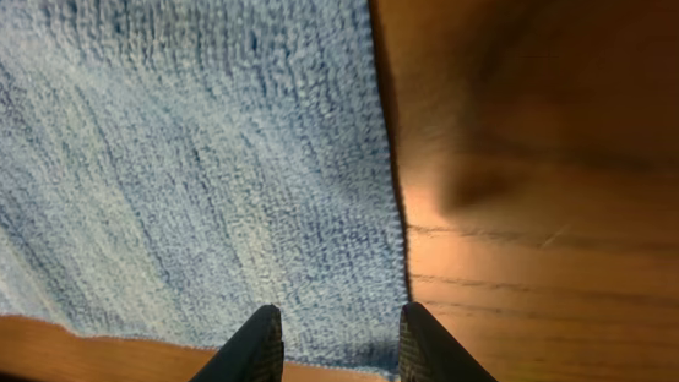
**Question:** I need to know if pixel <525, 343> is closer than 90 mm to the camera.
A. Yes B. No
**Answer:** B.

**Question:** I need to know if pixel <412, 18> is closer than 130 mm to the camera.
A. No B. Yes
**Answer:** B.

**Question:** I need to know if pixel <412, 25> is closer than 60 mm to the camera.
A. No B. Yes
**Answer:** A.

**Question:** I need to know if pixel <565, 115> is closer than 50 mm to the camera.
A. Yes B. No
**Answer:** B.

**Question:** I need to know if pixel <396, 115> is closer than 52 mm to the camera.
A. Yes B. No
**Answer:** B.

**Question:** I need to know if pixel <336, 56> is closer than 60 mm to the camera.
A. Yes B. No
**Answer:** B.

